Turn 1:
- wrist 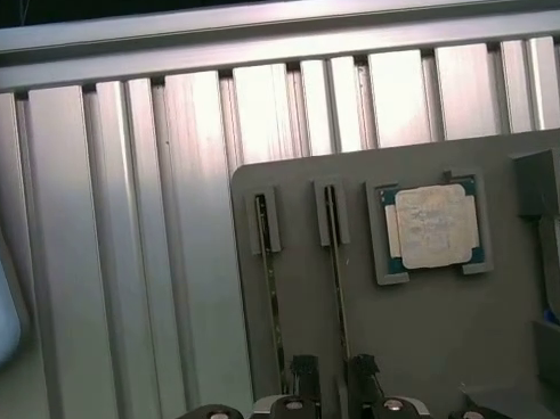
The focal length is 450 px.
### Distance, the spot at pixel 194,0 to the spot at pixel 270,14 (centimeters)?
95.3cm

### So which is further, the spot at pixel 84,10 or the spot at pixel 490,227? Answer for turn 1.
the spot at pixel 84,10

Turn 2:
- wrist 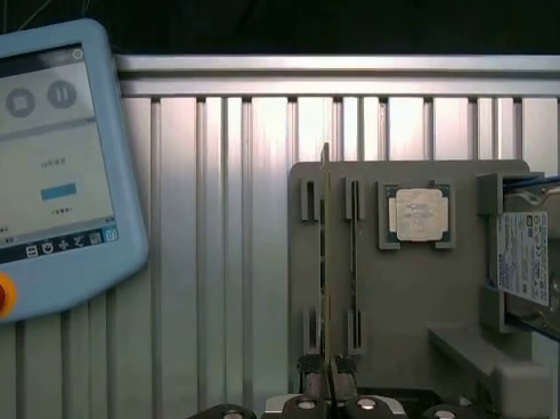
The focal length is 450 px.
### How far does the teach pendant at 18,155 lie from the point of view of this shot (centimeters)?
37.1cm

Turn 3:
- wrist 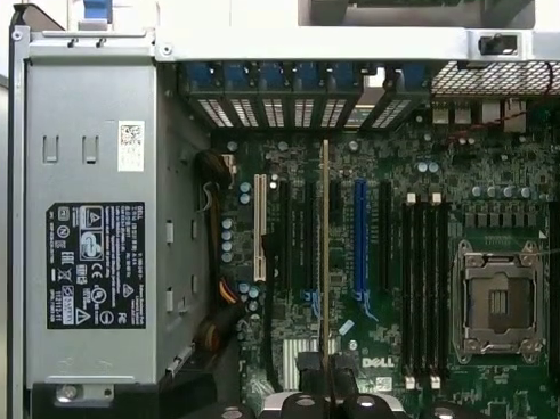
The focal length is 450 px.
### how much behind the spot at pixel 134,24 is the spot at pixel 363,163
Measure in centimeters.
10.7cm

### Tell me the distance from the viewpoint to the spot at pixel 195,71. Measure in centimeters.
25.4cm

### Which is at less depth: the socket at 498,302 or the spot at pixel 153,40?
the spot at pixel 153,40

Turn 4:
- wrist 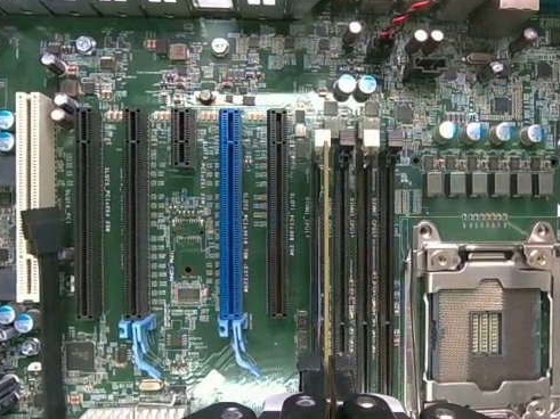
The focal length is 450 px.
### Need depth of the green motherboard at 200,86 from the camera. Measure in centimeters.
20.1cm

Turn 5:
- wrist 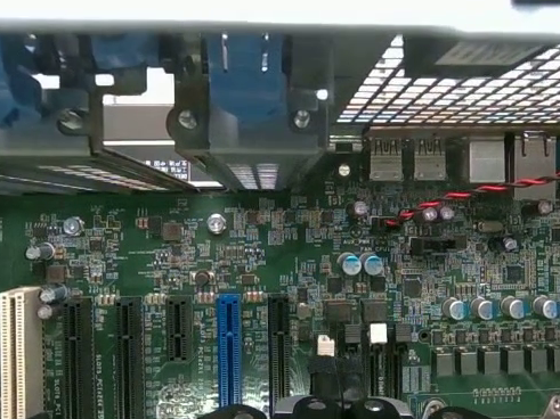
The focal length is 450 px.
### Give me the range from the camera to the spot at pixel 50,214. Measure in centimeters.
18.8cm

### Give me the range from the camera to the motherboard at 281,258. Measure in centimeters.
19.0cm

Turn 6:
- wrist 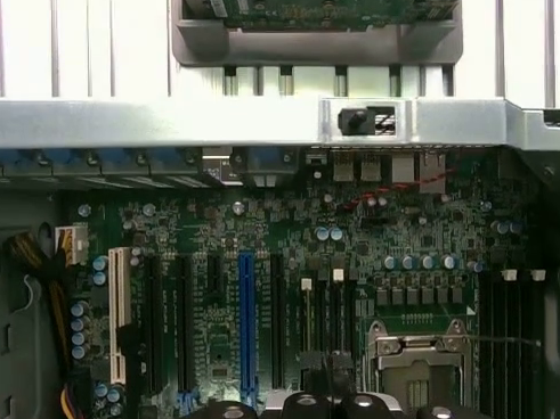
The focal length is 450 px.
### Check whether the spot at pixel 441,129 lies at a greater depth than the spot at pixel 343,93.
nope

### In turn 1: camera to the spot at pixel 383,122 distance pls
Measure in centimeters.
26.0cm

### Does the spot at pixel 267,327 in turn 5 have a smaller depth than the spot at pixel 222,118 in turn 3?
yep

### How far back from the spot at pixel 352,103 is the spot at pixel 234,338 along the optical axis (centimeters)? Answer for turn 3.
4.8cm

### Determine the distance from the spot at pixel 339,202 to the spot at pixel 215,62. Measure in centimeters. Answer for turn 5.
13.0cm

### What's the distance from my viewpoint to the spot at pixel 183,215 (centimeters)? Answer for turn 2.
39.4cm

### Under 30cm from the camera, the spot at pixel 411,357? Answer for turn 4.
yep

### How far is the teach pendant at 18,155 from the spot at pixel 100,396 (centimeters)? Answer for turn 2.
21.6cm

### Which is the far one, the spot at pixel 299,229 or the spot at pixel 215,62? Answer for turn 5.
the spot at pixel 299,229

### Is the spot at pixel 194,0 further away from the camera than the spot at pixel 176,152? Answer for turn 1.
yep

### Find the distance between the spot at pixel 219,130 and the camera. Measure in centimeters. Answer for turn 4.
19.3cm

